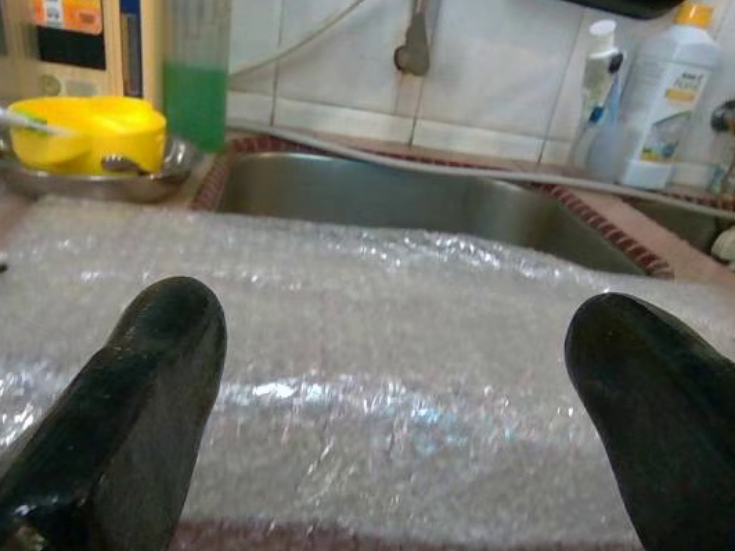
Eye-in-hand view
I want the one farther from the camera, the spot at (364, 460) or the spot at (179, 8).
The spot at (179, 8).
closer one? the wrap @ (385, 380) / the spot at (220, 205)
The wrap @ (385, 380).
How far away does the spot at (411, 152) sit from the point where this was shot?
Around 73.8 cm.
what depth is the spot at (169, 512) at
Around 7.7 cm.
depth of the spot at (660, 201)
Around 72.3 cm.
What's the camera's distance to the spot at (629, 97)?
Around 75.4 cm.
